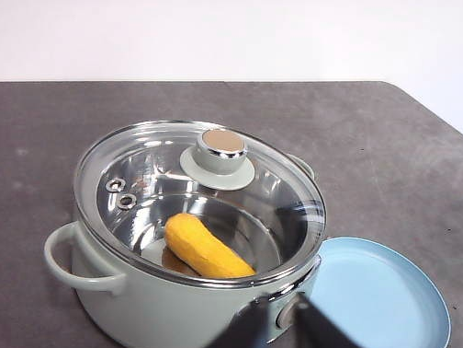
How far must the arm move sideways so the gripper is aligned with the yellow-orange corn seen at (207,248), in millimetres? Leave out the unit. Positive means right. -75
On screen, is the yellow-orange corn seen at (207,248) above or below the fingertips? Above.
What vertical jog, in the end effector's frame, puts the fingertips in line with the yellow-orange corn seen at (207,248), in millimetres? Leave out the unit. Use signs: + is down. 97
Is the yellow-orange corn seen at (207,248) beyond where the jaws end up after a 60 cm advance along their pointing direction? No.
